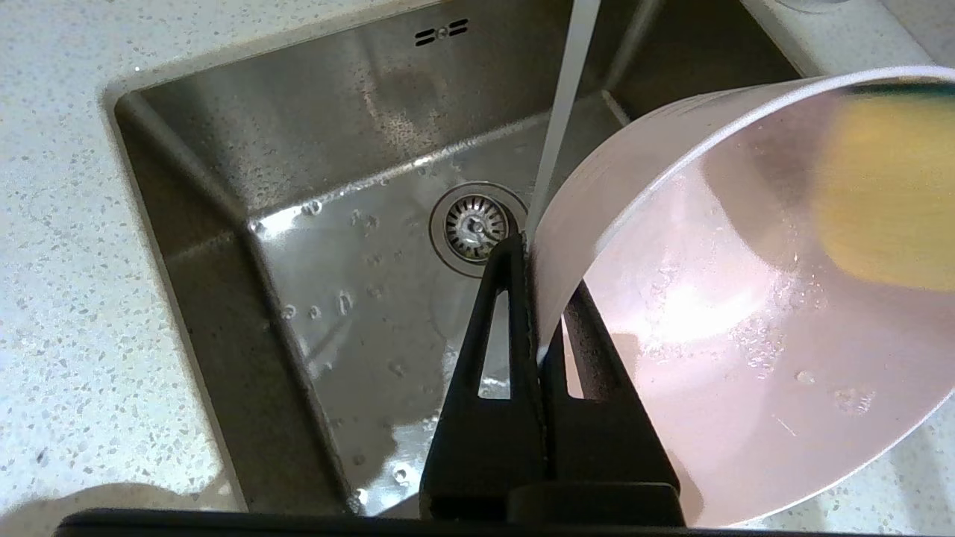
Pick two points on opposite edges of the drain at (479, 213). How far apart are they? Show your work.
Physical span ≈ 11.1 cm
Edge pixels: (442, 258), (502, 188)
Span in the image = √((502 − 442)² + (258 − 188)²) = 92 px
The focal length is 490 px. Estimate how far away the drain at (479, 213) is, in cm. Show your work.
Distance = focal length × physical span ÷ span in the image = 490 × 11.1 ÷ 92 = 59.1 cm
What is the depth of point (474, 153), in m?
0.58
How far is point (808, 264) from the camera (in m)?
0.16
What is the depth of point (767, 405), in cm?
16.3
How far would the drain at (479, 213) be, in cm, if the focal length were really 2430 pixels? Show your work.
Distance = focal length × physical span ÷ span in the image = 2430 × 11.1 ÷ 92 = 293.2 cm
